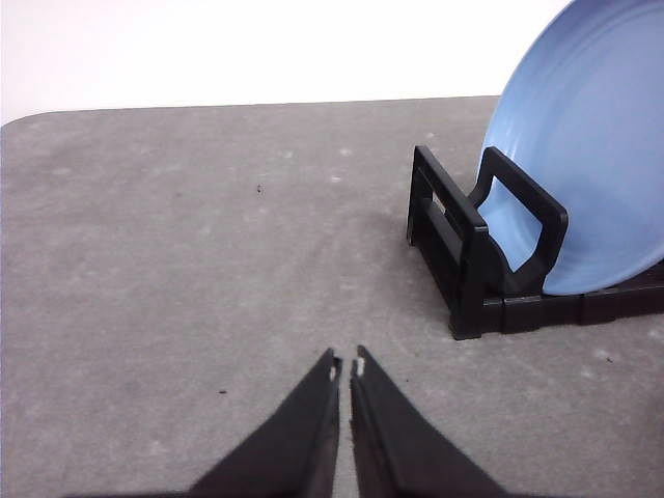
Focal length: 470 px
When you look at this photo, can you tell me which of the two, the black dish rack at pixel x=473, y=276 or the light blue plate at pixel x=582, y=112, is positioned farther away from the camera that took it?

light blue plate

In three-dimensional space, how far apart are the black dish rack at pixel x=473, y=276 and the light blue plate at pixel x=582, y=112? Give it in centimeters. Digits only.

14.8

